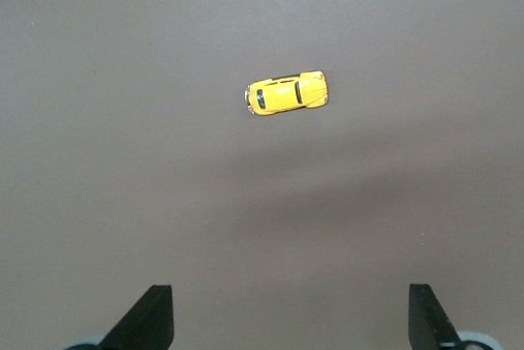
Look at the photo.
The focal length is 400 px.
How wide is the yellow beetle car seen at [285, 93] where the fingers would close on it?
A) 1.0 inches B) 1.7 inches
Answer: B) 1.7 inches
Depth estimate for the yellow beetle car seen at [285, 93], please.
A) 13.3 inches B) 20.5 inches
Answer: B) 20.5 inches
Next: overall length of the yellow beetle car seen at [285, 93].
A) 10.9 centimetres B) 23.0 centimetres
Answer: A) 10.9 centimetres
